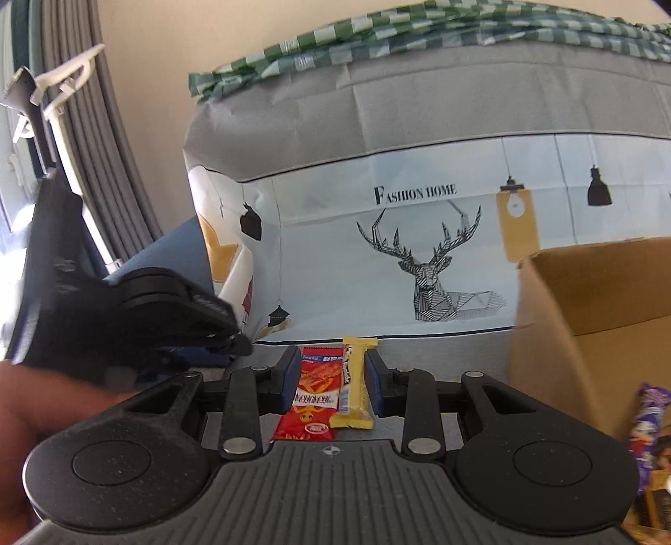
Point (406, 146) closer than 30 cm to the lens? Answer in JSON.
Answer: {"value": false}
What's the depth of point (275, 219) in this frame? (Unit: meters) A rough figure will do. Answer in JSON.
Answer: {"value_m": 0.53}
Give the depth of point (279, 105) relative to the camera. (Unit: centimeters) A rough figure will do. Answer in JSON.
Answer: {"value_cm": 47}
